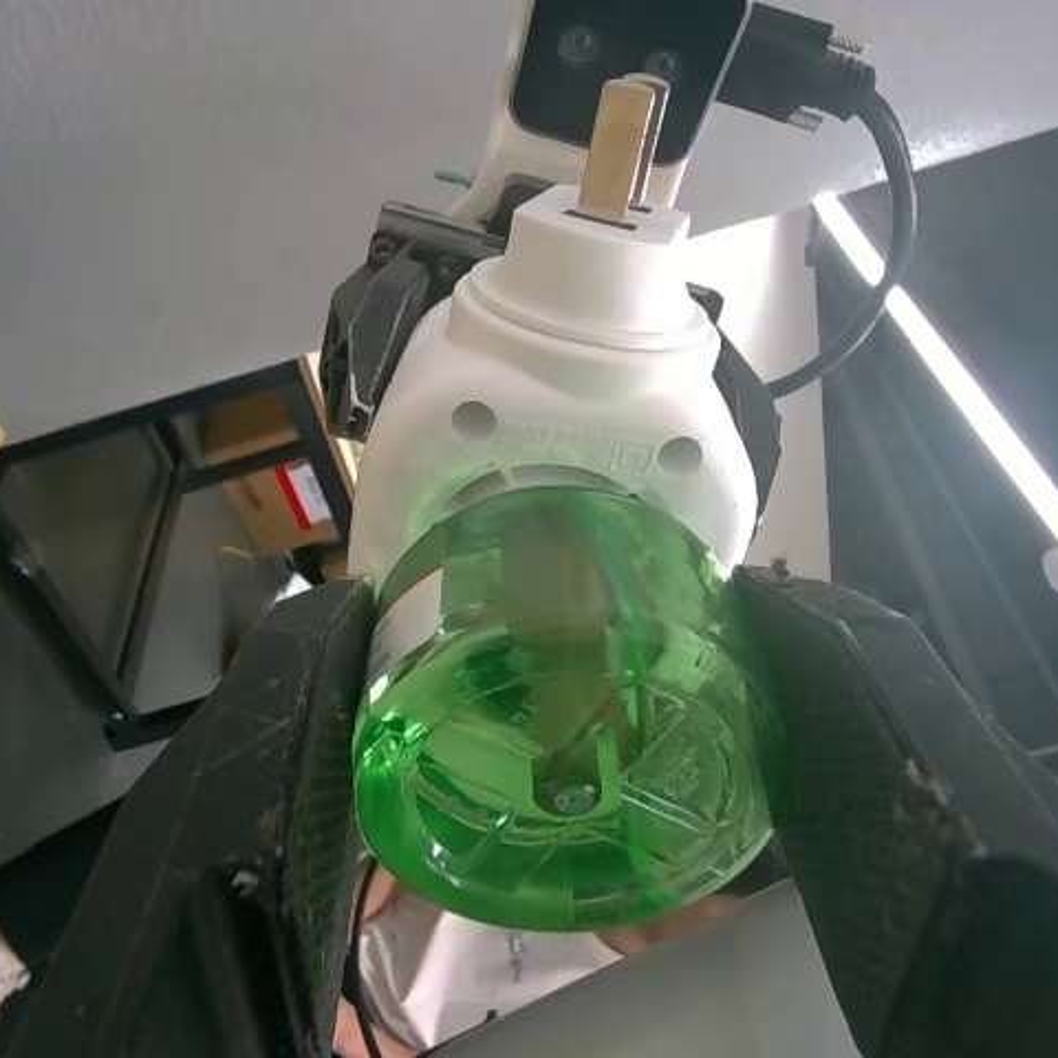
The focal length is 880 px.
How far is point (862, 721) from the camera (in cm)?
6.9
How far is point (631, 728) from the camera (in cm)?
8.1
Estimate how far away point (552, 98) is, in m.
0.18
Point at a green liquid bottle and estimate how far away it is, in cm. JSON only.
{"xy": [567, 737], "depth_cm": 8.2}
